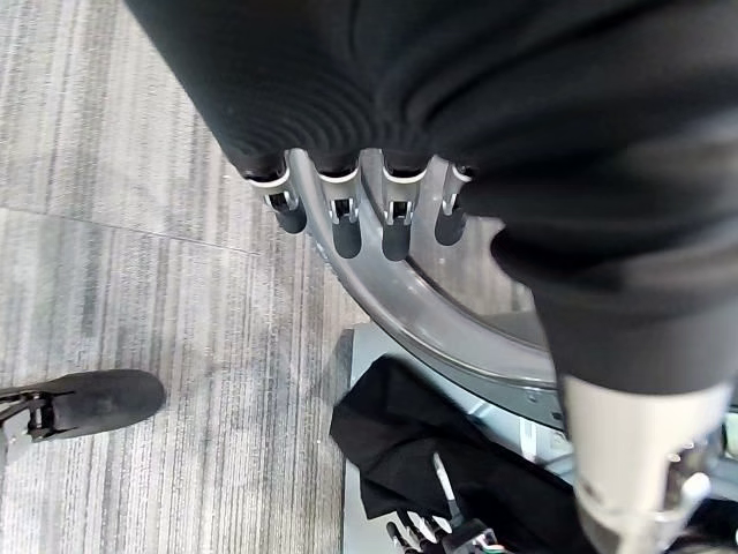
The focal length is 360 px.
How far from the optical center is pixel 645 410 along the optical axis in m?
0.070

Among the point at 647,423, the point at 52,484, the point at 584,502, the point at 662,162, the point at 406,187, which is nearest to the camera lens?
the point at 662,162

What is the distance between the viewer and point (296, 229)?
0.552 ft

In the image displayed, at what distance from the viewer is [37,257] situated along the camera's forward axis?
44.1 centimetres

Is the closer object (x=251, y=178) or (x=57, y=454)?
(x=251, y=178)

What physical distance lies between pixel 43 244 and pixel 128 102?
0.216 meters

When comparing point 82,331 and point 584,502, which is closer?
point 584,502

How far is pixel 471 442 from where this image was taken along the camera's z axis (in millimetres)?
361

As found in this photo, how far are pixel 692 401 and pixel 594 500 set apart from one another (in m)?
0.049

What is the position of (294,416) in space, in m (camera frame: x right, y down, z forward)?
(-0.123, 0.176, 0.537)

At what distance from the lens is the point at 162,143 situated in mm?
494

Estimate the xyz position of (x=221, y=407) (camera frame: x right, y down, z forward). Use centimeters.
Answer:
(-21.2, 15.1, 49.4)

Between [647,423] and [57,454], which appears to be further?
[57,454]

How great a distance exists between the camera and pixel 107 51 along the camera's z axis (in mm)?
484

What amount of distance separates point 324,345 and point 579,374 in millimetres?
514

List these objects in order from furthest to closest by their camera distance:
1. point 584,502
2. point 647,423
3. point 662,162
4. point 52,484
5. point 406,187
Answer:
point 52,484
point 406,187
point 584,502
point 647,423
point 662,162

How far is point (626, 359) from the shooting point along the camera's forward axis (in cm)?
6.5

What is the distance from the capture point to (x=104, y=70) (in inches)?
18.94

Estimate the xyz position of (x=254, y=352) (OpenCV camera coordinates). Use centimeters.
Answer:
(-17.5, 7.8, 51.4)

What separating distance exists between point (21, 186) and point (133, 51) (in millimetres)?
233

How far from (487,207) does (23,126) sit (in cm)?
62.0

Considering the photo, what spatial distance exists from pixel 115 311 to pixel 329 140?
0.506 meters

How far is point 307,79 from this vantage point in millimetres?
67
